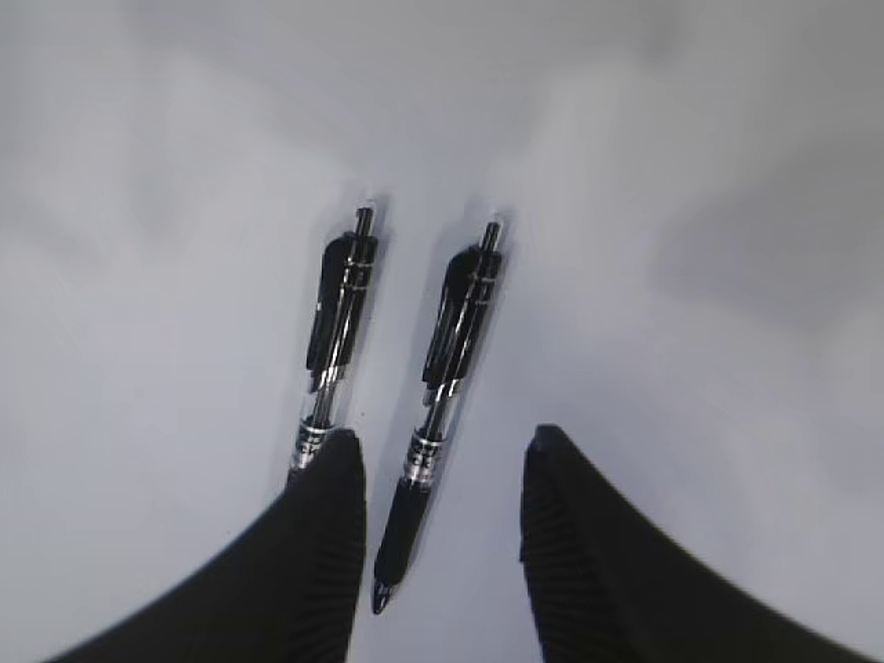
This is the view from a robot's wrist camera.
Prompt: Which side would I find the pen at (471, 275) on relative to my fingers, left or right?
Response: right

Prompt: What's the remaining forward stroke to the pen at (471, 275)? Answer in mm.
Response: approximately 94mm

